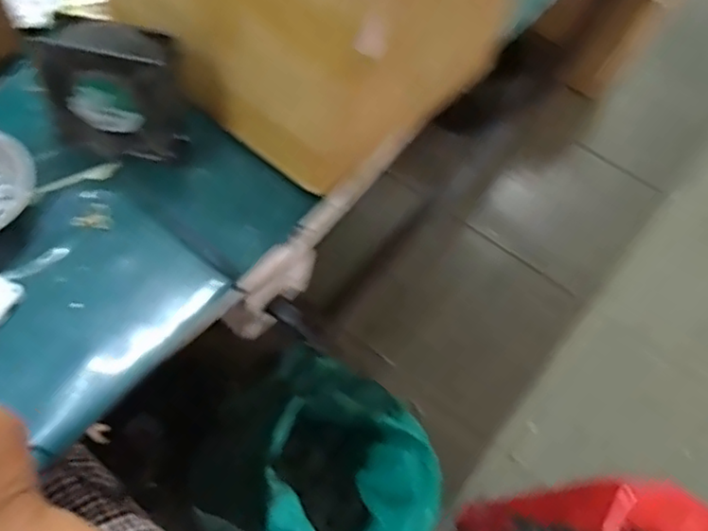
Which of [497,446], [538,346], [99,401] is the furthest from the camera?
[538,346]

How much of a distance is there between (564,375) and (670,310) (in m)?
0.271

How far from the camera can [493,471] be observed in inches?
49.41

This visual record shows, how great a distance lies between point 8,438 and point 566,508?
2.489 feet

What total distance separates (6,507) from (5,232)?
0.290 m

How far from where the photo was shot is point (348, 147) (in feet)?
1.961

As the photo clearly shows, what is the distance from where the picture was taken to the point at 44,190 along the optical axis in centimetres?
55.5

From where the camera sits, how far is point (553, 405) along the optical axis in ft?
4.383

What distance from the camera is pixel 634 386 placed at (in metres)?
1.397

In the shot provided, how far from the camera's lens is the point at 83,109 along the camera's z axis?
21.68 inches

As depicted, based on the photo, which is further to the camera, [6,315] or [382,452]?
[382,452]

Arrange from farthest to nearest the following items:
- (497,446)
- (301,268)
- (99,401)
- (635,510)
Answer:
1. (497,446)
2. (635,510)
3. (301,268)
4. (99,401)

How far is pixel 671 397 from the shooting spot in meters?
1.402

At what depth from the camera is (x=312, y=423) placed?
889 mm

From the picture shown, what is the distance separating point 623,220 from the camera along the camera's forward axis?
160.9 cm

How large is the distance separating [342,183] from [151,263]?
0.650 feet

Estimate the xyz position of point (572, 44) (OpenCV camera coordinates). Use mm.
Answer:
(479, -504, 1622)

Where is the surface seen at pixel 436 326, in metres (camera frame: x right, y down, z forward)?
(0.172, 0.137, 1.498)

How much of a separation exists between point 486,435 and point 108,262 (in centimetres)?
102.2

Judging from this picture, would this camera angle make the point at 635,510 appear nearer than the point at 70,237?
No

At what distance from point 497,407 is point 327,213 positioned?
0.911 metres

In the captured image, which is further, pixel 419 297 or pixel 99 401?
pixel 419 297

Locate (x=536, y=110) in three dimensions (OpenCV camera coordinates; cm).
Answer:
(43.2, -38.2, 173.1)
